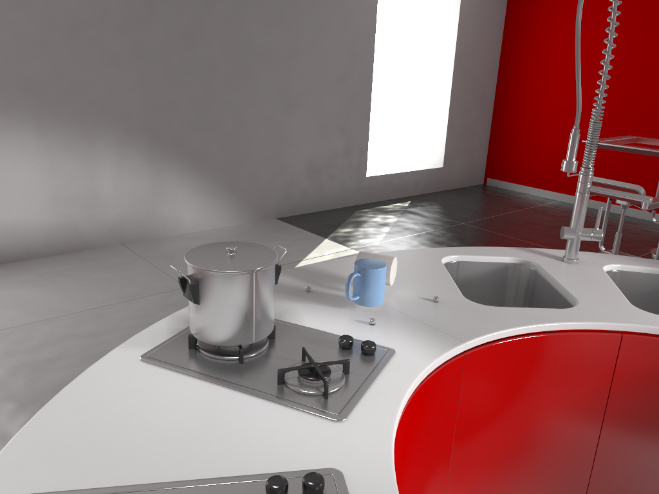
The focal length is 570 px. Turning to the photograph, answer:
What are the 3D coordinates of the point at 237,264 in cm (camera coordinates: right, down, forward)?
(-18, 3, 112)

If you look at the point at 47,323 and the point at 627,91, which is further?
the point at 627,91

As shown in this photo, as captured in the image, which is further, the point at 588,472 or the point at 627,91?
the point at 627,91

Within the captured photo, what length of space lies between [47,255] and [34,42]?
1.49m

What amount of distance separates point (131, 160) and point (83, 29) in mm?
977

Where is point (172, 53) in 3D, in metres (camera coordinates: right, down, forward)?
(-1.22, -1.51, 4.44)

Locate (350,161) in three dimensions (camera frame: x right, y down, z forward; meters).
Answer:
(0.22, -0.89, 5.96)

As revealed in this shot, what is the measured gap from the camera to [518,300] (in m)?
1.92

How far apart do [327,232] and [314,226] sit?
0.74 ft

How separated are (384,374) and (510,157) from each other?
6.65m

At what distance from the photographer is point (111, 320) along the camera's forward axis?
3.28 m

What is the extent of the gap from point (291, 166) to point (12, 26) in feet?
8.35

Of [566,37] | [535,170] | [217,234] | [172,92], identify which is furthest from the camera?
[535,170]

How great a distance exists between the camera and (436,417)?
4.19ft

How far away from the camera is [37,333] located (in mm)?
3089

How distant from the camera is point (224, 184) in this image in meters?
5.06

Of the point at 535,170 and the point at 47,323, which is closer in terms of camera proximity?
the point at 47,323

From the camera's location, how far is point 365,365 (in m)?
1.17

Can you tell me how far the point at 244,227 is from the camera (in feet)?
17.0

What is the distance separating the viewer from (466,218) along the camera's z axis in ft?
19.2

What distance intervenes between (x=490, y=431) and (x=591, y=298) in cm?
47

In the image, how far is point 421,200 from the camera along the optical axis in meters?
6.55

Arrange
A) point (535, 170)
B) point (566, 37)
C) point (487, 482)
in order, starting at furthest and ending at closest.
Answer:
point (535, 170) > point (566, 37) > point (487, 482)
